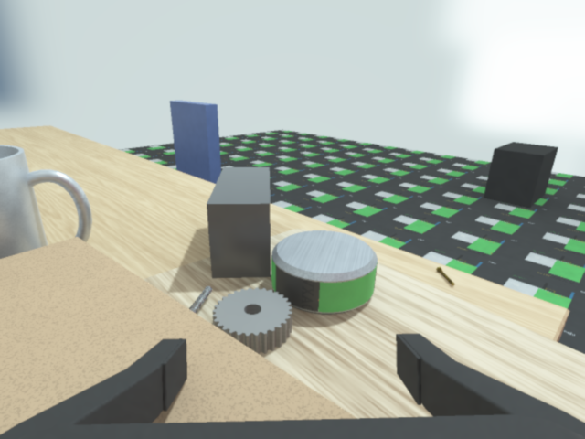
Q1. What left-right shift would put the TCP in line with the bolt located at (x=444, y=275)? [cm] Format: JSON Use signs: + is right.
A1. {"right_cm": 13.6}

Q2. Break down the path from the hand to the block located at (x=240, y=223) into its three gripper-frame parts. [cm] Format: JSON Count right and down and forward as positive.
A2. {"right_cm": -4.1, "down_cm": -4.9, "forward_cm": 15.4}

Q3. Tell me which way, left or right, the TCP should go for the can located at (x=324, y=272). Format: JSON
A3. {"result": "right"}

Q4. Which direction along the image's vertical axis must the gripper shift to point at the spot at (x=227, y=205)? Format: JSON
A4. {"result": "up"}

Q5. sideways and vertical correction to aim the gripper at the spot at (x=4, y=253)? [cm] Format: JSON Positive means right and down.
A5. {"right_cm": -20.2, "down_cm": -2.9}

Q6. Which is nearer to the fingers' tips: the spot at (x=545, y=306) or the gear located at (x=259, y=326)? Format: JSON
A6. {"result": "gear located at (x=259, y=326)"}

